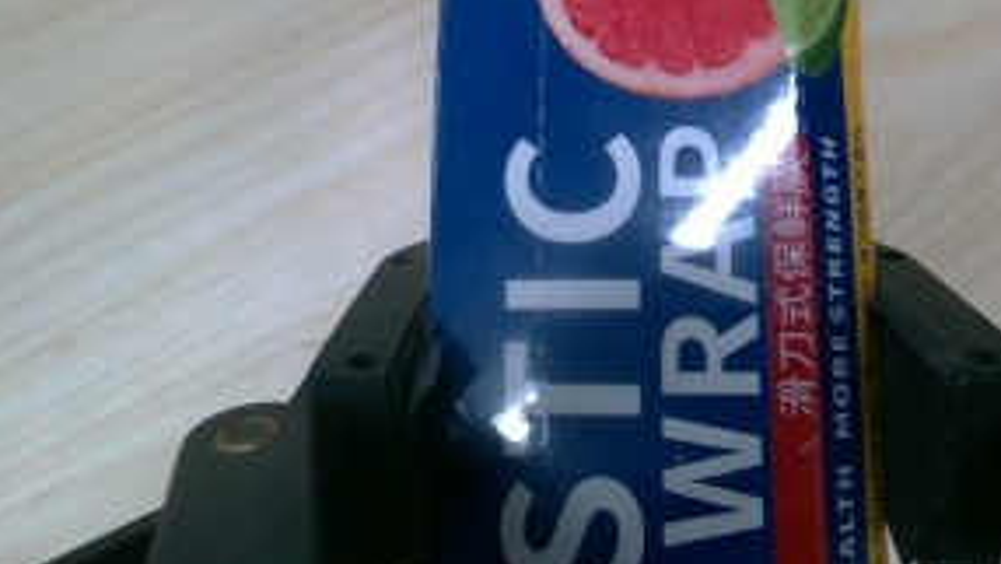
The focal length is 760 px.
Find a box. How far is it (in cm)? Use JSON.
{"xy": [652, 289], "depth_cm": 8.3}
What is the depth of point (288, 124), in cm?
15.1
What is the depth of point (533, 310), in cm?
8.3
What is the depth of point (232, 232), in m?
0.148
